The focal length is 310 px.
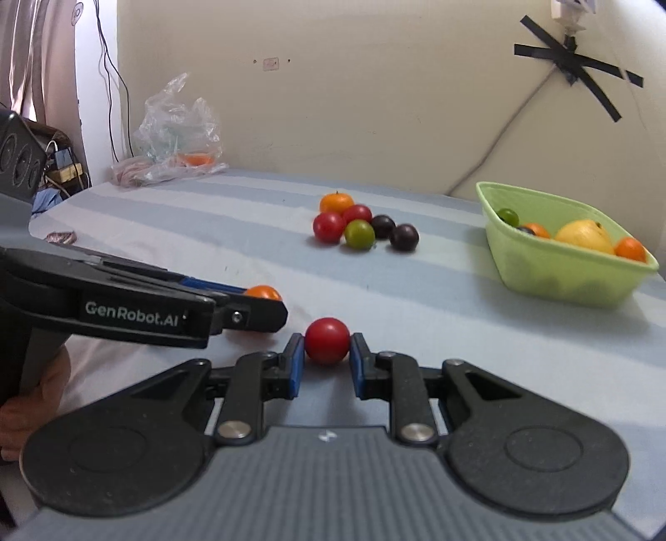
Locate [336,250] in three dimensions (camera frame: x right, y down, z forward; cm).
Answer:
(0.8, -1.7, 28.1)

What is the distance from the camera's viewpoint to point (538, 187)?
0.390 m

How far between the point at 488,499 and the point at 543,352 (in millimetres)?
171

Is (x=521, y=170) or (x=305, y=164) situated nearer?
(x=521, y=170)

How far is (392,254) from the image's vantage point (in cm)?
27.5

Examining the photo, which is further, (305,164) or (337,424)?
(305,164)

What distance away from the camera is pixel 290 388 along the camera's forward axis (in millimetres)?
93

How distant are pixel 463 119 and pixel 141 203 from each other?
52.0 cm

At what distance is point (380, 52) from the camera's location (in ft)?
1.297

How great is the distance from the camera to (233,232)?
0.321m

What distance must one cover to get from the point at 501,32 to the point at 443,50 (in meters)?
0.100

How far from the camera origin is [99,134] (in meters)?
0.655

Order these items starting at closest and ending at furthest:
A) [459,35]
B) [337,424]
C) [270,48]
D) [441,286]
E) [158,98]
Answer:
1. [337,424]
2. [441,286]
3. [459,35]
4. [270,48]
5. [158,98]

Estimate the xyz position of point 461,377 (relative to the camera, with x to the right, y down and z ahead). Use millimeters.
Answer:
(38, 31, 78)

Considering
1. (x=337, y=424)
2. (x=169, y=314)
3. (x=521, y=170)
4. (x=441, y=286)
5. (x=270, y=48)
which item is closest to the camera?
(x=169, y=314)

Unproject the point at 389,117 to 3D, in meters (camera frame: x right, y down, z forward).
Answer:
(0.099, -0.242, 0.447)

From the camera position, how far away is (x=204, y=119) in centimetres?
55.1

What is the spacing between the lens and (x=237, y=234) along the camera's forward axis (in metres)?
0.318

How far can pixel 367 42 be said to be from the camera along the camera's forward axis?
0.395 m

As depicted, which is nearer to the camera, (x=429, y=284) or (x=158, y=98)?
(x=429, y=284)

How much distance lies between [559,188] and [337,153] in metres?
0.380

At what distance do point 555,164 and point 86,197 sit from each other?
89.2cm

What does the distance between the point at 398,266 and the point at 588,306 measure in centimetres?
17.8
